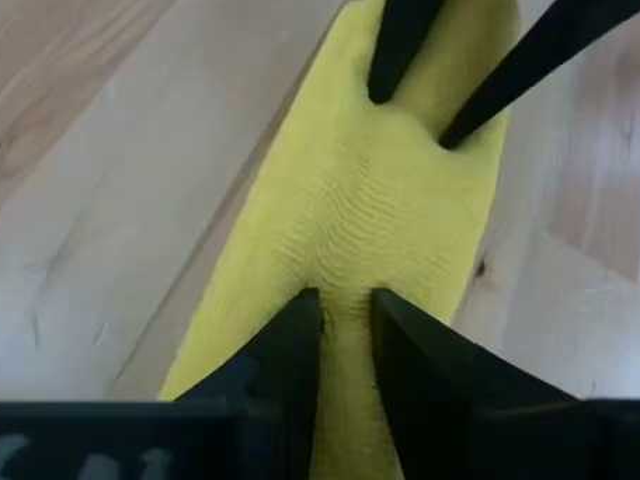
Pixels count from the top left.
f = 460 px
Tell me how the hand must move, in its own frame, to be at the yellow towel at (364,219). (in centimeters)

right by 0.5 centimeters, up by 2.3 centimeters, back by 0.0 centimeters

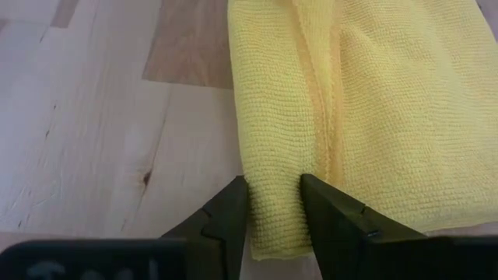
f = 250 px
Tell me how the hand must move, in its own frame, to be at the yellow towel at (366,74). (in centimeters)

right by 4.3 centimeters, up by 4.4 centimeters, forward by 2.2 centimeters

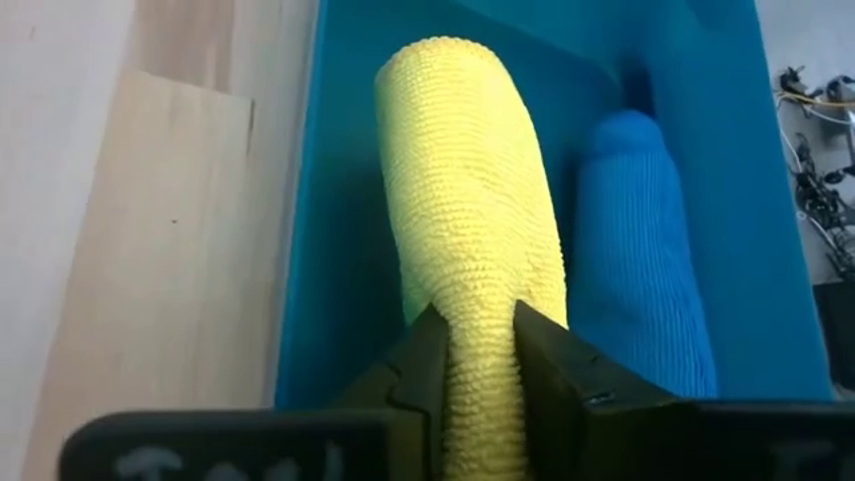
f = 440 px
Tell me how the hand must move, in its own frame, to be at the yellow towel at (464,175). (in centimeters)

left by 0.2 centimeters, up by 3.4 centimeters, forward by 0.6 centimeters

